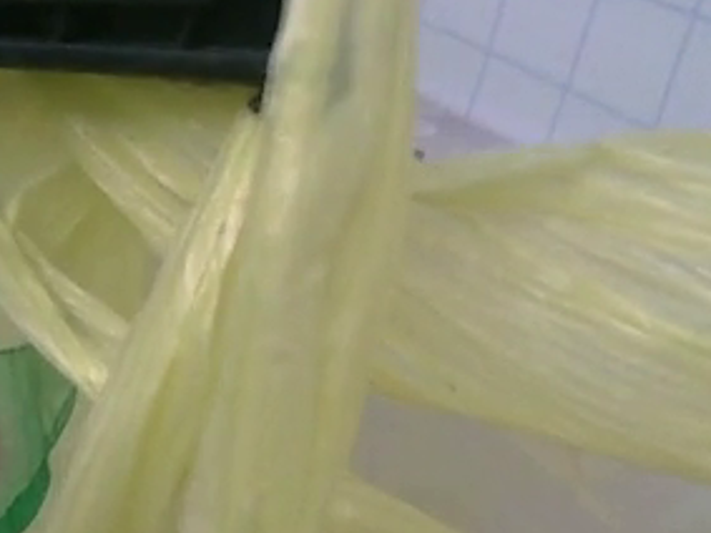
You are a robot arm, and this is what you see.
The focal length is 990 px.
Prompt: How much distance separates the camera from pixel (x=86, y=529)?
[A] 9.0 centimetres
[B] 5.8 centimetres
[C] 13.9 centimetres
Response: A

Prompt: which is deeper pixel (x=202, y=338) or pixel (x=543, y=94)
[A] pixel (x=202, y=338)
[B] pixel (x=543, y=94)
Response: B

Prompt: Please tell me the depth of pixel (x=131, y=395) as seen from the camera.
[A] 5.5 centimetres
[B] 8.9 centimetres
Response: B

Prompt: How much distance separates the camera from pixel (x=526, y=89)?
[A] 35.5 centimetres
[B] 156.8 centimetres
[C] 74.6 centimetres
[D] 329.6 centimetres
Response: C

